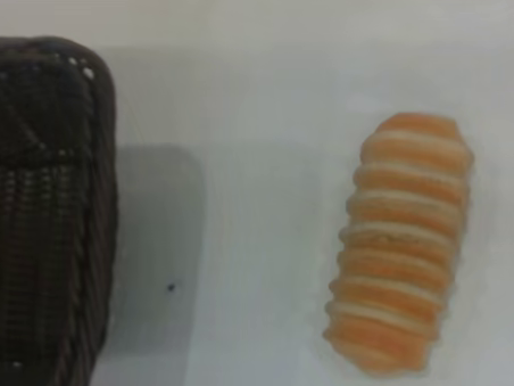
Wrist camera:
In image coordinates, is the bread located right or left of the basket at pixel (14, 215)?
right
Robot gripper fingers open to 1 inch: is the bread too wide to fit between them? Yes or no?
yes
